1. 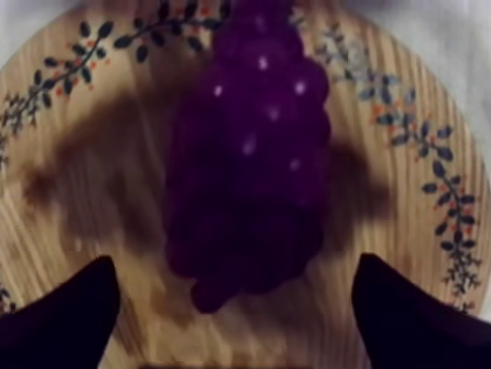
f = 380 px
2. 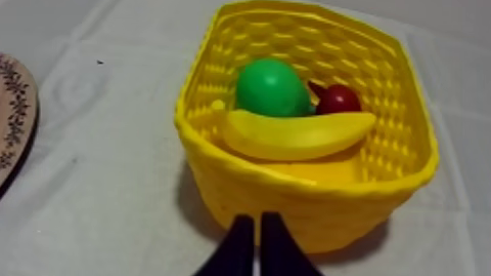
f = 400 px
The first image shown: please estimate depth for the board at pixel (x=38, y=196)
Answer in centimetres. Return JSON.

{"estimate_cm": 17.6}

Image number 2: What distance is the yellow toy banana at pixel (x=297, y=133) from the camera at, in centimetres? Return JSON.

{"estimate_cm": 35.0}

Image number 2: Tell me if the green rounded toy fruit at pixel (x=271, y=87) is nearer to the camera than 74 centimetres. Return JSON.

{"estimate": true}

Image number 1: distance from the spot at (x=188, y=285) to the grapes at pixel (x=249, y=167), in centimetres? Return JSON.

{"estimate_cm": 9.5}

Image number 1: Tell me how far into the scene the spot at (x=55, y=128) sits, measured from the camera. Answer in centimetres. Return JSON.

{"estimate_cm": 16.3}

